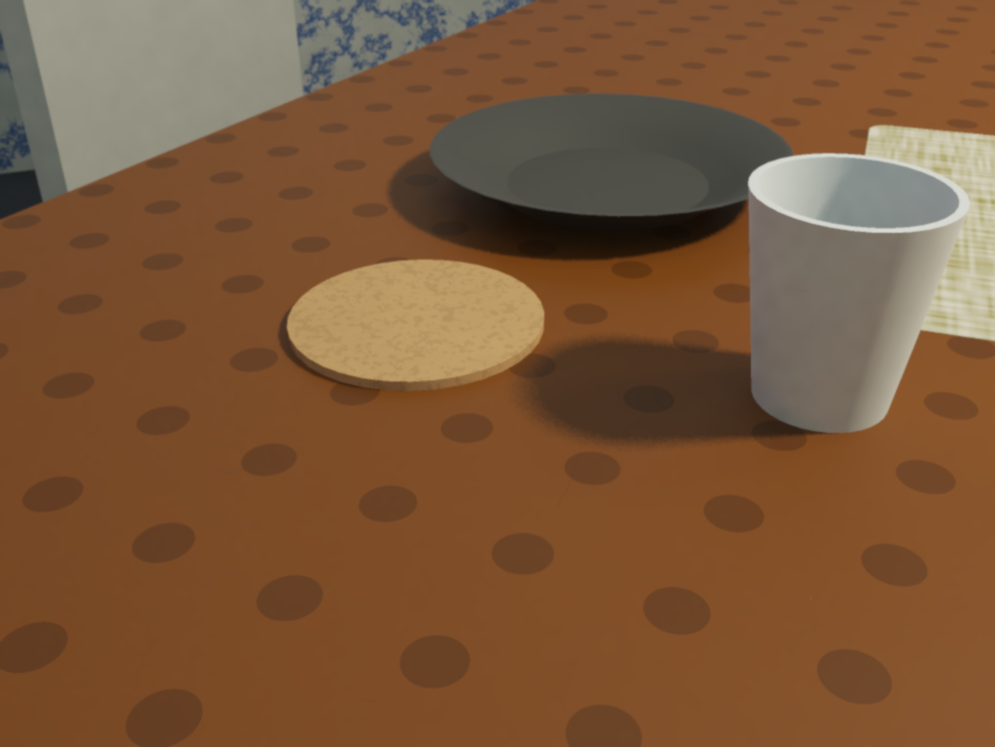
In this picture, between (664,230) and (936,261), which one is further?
(664,230)

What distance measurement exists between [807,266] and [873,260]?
0.063 feet

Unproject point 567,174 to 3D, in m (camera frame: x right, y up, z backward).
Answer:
(0.037, 0.106, -0.555)

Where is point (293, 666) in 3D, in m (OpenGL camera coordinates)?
(-0.052, -0.075, -0.267)

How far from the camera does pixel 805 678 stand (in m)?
0.263

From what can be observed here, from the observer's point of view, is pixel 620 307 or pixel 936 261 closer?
pixel 936 261

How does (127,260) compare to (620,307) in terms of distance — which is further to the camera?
(127,260)

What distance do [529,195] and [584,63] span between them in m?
0.269

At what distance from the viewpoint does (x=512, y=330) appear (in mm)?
410

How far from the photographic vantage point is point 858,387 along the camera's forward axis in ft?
1.124

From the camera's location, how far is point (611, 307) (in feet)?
1.423

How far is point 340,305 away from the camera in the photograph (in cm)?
42.8

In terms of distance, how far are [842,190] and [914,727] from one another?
0.189 metres

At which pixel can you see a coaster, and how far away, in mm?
(415,325), 413 mm

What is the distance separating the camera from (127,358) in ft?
1.315

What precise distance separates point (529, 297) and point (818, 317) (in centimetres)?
13.8

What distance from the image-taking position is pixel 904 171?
35.3 cm

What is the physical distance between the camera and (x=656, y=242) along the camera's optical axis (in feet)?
1.605
